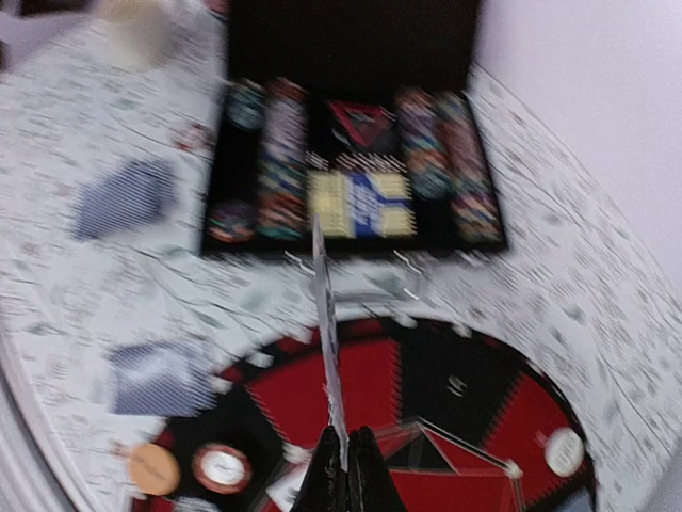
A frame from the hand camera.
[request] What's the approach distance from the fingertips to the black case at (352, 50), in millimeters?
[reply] Only counting the approach direction, the black case at (352, 50) is forward of the fingertip plane by 369 mm.
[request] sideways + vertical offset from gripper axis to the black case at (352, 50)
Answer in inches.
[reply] To center the black case at (352, 50) on the tool axis, the gripper moves 0.4 in to the right and 5.4 in up.
